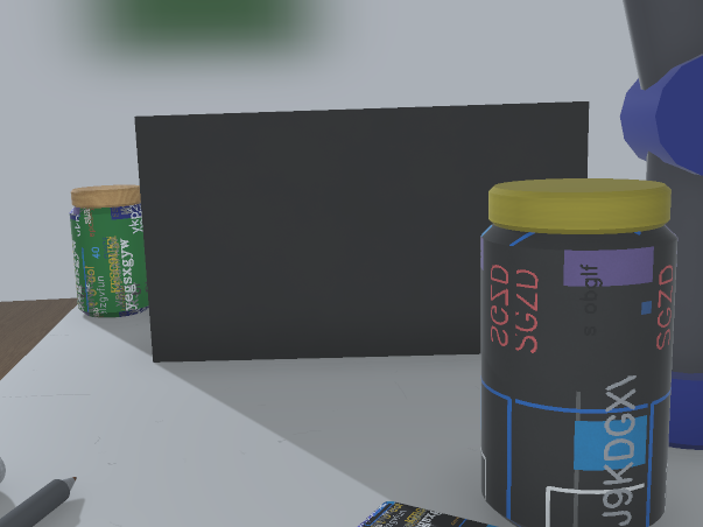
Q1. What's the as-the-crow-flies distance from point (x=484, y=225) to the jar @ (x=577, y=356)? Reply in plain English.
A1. About 258 mm.

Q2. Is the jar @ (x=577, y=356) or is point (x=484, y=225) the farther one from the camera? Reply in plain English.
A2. I think point (x=484, y=225).

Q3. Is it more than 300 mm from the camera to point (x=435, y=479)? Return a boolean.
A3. true

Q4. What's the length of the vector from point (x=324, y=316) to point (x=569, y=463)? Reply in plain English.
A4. ~276 mm

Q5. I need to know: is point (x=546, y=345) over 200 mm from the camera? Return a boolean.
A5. true

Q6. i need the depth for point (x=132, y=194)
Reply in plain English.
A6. Its depth is about 685 mm.

